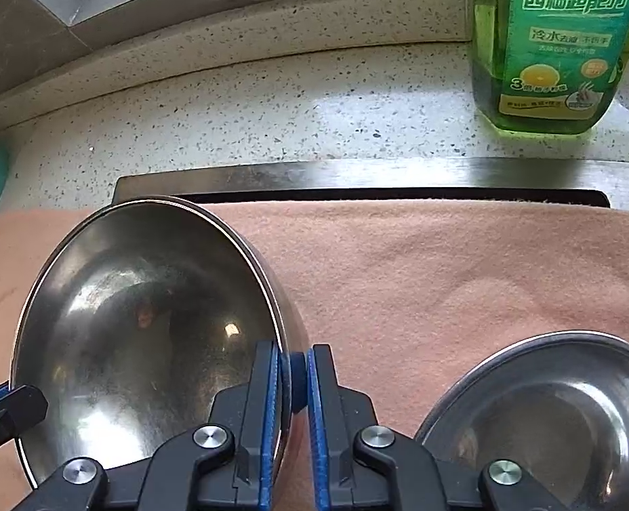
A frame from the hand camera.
camera to the point at (357, 325) distance pls
Tell me briefly.
19.7 cm from the camera.

Is the point at (406, 7) more remote from the camera than the point at (186, 320)?
yes

Estimate the real-world distance between the point at (186, 320) and the point at (453, 211). Tell me briefly.
13.4 cm

What's the distance to the point at (592, 122) from the camera position? Tell me briefly.
Depth: 19.6 cm.

